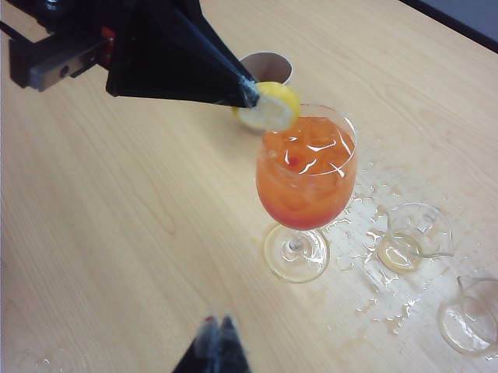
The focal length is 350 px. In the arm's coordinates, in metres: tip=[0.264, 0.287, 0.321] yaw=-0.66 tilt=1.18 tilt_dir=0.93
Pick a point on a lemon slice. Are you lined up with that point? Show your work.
Lemon slice: pixel (275, 113)
Going straight down, the gripper lands: below the picture
Offset right in the picture ≈ 0.017 m
Offset up in the picture ≈ 0.140 m
Picture right, in the arm's axes = (cos(yaw), sin(yaw)) = (cos(-0.66), sin(-0.66)) = (0.790, -0.613)
Picture up, in the arm's axes = (-sin(yaw), cos(yaw)) = (0.613, 0.790)
Move = offset right · picture right + offset up · picture up = 0.017 · (0.790, -0.613) + 0.140 · (0.613, 0.790) = (0.099, 0.100) m
New position = tip + move = (0.264, 0.287) + (0.099, 0.100) = (0.363, 0.387) m
Length of the move = √(0.099² + 0.100²) = 0.141 m
Lined up (within 0.02 m)? 0.141 ≥ 0.02, so no
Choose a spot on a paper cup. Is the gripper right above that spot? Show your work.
Paper cup: pixel (267, 65)
Going straight down, the gripper lands: below the picture
Offset right in the picture ≈ 0.012 m
Offset up in the picture ≈ 0.379 m
Picture right, in the arm's axes = (cos(yaw), sin(yaw)) = (cos(-0.66), sin(-0.66)) = (0.790, -0.613)
Picture up, in the arm's axes = (-sin(yaw), cos(yaw)) = (0.613, 0.790)
Move = offset right · picture right + offset up · picture up = 0.012 · (0.790, -0.613) + 0.379 · (0.613, 0.790) = (0.242, 0.292) m
New position = tip + move = (0.264, 0.287) + (0.242, 0.292) = (0.506, 0.579) m
Length of the move = √(0.242² + 0.292²) = 0.379 m
Lined up (within 0.02 m)? 0.379 ≥ 0.02, so no
